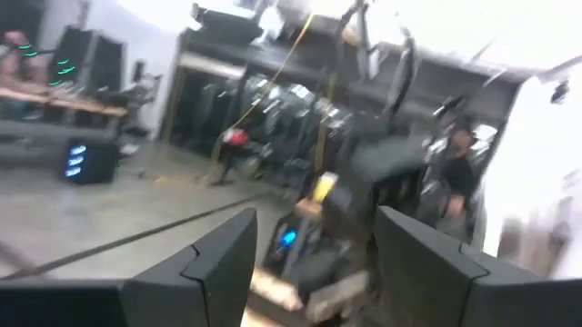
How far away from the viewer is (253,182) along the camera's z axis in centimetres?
551.8

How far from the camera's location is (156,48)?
4.722 meters

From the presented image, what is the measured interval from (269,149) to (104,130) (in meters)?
2.316

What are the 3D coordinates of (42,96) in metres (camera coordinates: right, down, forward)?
(-2.388, -0.663, 2.776)

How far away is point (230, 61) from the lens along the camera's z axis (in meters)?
5.114

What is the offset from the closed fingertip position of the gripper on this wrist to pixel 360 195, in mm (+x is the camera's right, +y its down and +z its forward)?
(40, 3, 109)

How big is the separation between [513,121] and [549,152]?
0.611 metres

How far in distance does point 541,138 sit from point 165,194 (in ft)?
16.859

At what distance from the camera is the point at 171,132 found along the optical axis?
17.878 feet

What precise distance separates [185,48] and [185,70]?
382 mm

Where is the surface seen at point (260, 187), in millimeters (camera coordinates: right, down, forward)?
(-590, 389, 5390)

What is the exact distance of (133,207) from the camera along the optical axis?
10.190 ft

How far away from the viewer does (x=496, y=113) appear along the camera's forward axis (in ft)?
14.269

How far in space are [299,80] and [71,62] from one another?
3124mm

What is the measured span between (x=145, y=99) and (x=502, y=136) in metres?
5.460

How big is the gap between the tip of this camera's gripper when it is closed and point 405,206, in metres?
0.138

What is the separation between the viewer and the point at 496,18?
3153mm

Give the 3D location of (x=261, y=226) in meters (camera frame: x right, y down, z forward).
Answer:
(-0.391, 0.752, 3.668)

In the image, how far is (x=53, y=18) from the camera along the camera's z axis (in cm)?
346.4

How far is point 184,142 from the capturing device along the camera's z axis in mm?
5421

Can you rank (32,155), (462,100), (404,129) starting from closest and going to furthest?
(404,129) → (462,100) → (32,155)

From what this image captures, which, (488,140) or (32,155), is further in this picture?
(488,140)

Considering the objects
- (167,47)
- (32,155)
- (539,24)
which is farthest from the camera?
(167,47)

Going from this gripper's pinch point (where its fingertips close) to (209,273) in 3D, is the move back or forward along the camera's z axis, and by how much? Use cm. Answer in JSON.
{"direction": "back", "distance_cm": 4.9}

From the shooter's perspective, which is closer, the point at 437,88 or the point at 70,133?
the point at 70,133

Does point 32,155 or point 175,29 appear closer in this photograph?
point 32,155

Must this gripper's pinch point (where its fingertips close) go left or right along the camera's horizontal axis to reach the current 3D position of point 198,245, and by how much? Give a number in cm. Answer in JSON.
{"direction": "left", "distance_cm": 3.3}
